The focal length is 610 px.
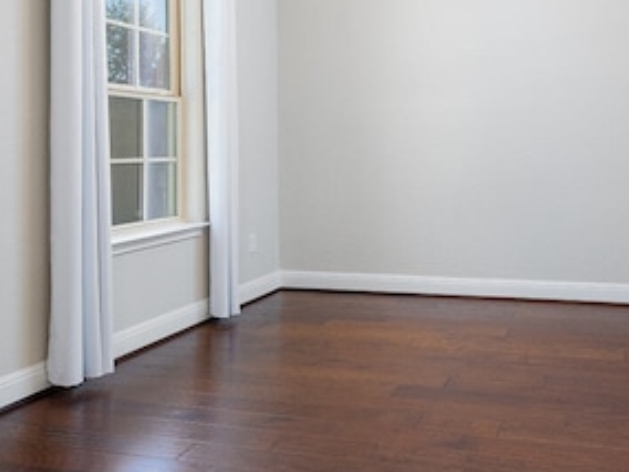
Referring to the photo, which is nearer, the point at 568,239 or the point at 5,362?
the point at 5,362

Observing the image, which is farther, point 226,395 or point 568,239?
point 568,239

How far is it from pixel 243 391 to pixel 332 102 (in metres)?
2.22

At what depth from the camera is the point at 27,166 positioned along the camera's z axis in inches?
112

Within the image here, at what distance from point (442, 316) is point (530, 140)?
126 centimetres

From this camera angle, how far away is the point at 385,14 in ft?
13.4

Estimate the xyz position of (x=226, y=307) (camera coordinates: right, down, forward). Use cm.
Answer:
(-47, 40, 400)

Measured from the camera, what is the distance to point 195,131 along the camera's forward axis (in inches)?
153

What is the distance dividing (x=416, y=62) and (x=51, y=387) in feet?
8.79

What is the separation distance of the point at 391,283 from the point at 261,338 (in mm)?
1114

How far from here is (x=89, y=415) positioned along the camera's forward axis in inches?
109

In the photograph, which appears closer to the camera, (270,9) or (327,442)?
(327,442)

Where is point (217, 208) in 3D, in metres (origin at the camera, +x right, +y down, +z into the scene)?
(-0.53, -0.19, 3.91)

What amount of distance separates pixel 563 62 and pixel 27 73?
2855mm

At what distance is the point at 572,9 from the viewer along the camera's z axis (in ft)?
11.5

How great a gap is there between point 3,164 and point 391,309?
2.21 meters

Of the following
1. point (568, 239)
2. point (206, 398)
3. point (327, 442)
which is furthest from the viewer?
point (568, 239)

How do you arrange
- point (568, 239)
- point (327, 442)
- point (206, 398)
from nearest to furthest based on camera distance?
point (327, 442)
point (206, 398)
point (568, 239)

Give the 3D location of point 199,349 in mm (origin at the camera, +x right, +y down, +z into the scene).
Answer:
(-535, 554, 3498)

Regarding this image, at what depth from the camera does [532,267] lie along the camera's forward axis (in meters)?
3.88

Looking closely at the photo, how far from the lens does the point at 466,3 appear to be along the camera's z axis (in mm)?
3819

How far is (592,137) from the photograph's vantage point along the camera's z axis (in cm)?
357

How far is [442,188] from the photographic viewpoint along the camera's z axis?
4.09 metres
